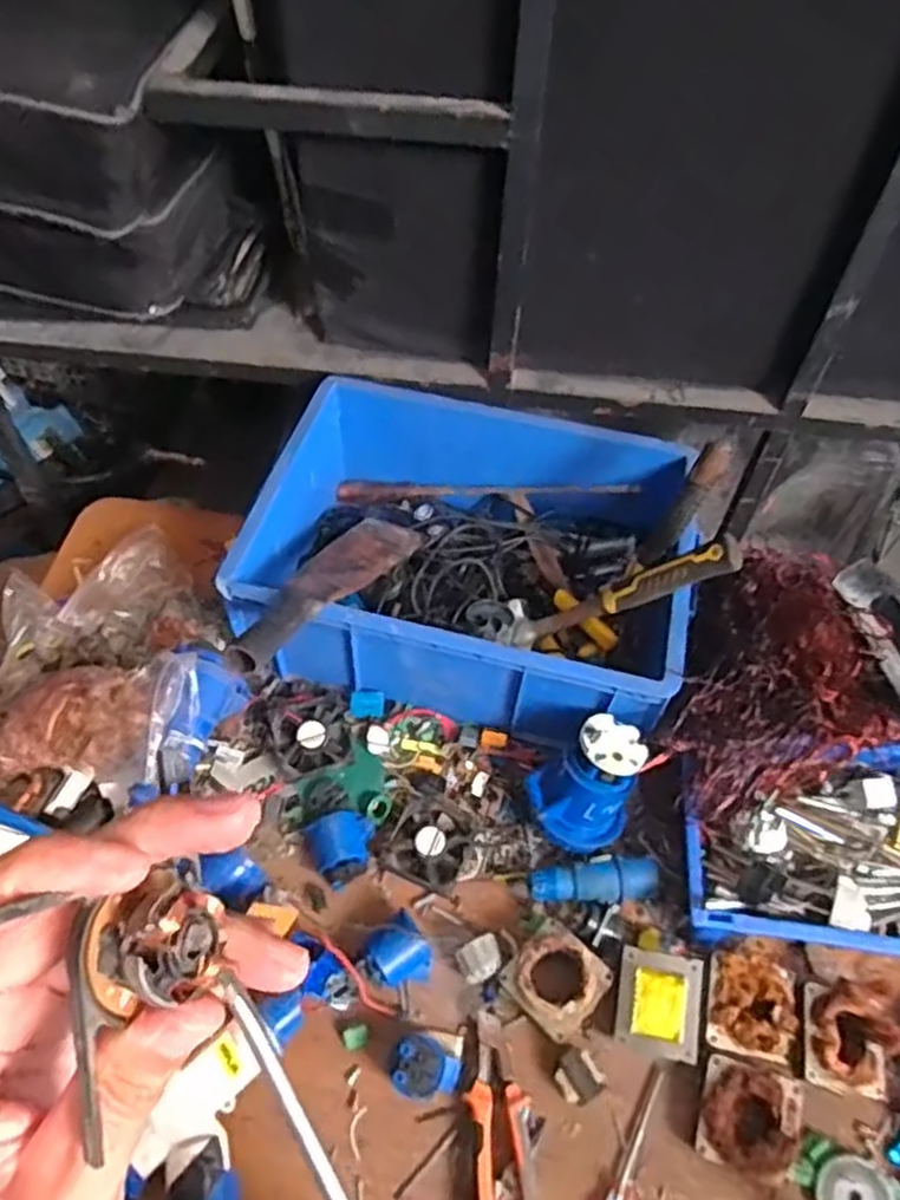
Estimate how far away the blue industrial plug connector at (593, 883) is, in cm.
82.5
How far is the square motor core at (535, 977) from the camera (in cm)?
76.6
